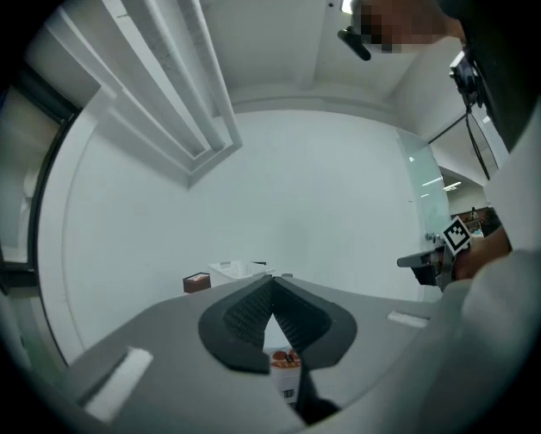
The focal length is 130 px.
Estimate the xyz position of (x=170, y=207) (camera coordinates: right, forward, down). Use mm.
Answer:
(-844, 938, -76)

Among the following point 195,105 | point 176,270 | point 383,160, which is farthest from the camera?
point 383,160

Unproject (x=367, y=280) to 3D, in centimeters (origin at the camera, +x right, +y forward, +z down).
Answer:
(86.5, 94.1, 57.8)

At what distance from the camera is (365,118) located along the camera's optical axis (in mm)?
1229

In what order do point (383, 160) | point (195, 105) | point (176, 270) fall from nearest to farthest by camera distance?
point (195, 105) → point (176, 270) → point (383, 160)

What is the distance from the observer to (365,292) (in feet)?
3.027

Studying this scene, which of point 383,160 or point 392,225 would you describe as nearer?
point 392,225

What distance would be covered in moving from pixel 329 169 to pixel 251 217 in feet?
2.792

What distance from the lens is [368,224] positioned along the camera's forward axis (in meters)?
1.022

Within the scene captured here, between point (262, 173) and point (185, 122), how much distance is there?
828mm

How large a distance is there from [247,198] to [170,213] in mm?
685

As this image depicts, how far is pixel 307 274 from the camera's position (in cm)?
99.1

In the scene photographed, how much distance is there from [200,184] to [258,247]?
2.744 ft

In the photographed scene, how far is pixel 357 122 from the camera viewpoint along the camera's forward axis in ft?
3.982

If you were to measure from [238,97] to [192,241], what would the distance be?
84.39 inches

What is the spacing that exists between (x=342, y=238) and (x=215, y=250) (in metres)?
1.092

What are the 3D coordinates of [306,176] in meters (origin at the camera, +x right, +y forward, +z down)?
(0.325, 1.128, -0.369)

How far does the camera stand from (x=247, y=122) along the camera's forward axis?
4.213 ft

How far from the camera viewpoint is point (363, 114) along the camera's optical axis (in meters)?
1.455

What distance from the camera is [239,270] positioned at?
90.0 centimetres

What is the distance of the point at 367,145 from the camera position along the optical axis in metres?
1.151

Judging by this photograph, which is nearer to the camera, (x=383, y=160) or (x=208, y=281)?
(x=208, y=281)
